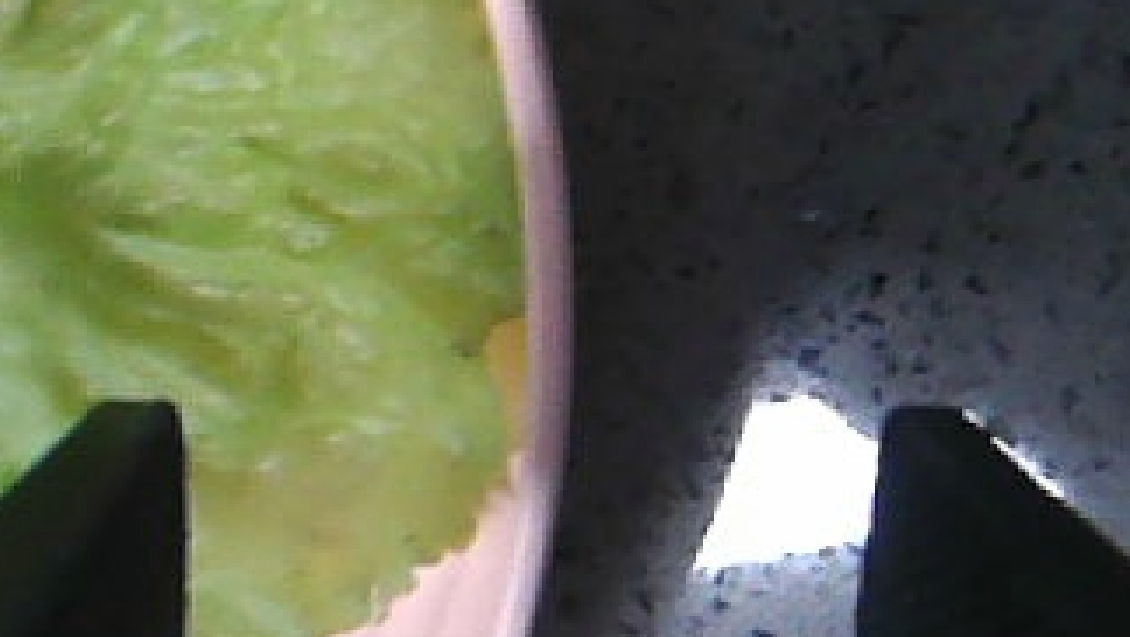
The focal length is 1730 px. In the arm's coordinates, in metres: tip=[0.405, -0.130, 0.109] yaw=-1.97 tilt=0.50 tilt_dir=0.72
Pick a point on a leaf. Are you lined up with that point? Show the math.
Leaf: at (12, 54)
Going straight down, the gripper lands at: (766, 348)
Error right in the picture ≈ -0.075 m
Error up in the picture ≈ 0.025 m
Picture right, in the arm's axes = (cos(yaw), sin(yaw)) = (cos(-1.97), sin(-1.97)) = (-0.389, -0.921)
Picture up, in the arm's axes = (-sin(yaw), cos(yaw)) = (0.921, -0.389)
Move = error right × picture right + error up × picture up = -0.075 × (-0.389, -0.921) + 0.025 × (0.921, -0.389) = (0.052, 0.059) m
Goal = tip + move = (0.405, -0.130) + (0.052, 0.059) = (0.457, -0.071) m
Distance to move = √(0.052² + 0.059²) = 0.079 m
Lined up (within 0.02 m)? 0.079 ≥ 0.02, so no
